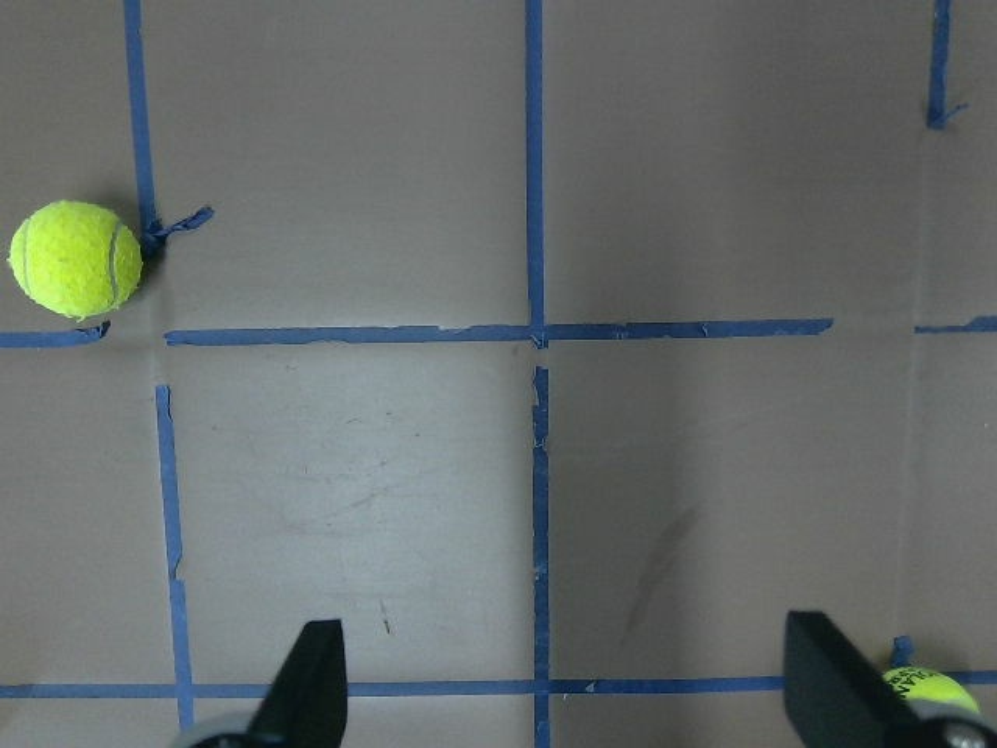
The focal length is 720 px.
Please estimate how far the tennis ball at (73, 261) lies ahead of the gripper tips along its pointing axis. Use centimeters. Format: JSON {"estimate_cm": 24.4}
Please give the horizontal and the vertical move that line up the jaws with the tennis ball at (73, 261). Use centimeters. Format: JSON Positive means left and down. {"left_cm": 24.7, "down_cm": -9.5}
